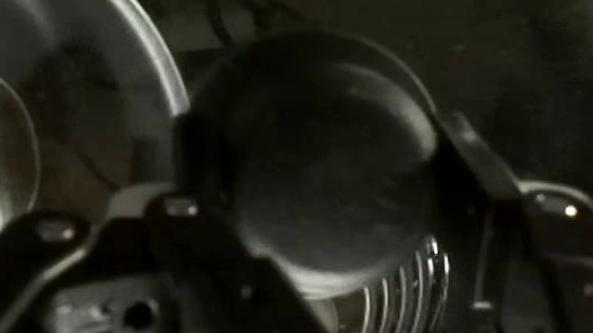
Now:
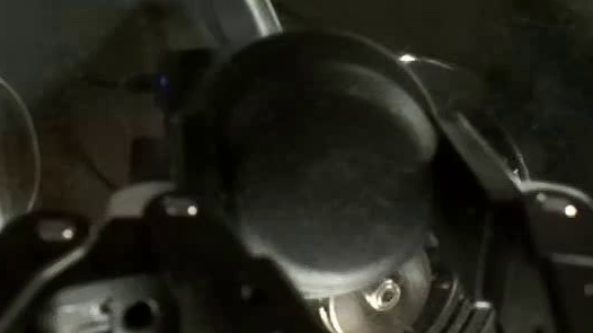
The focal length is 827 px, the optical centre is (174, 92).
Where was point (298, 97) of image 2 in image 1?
moved
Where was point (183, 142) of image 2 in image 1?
on the gripper
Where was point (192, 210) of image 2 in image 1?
on the gripper
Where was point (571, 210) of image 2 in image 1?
on the gripper
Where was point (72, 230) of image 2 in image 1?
on the gripper
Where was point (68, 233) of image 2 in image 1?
on the gripper
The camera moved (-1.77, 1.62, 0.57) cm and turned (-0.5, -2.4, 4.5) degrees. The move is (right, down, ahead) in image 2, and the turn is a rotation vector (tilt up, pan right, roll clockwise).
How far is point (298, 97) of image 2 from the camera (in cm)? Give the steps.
Same point in image 1: it moved, so can't triangulate
Depth by eye ≈ 15.6 cm
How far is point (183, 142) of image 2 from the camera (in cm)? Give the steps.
Same point in image 1: it moves with the camera, so can't triangulate
Depth by eye ≈ 15.3 cm
